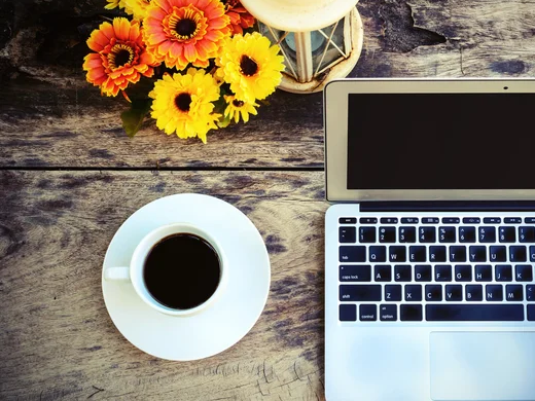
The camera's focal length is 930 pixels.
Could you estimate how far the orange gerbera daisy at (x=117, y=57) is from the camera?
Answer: 0.848 metres
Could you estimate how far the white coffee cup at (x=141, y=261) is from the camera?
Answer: 0.839 metres
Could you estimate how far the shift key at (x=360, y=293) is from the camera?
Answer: 0.879 metres
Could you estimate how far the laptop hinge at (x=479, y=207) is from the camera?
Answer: 0.892 metres
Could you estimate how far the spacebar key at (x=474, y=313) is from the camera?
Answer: 0.876 metres
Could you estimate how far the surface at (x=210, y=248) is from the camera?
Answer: 0.860 metres
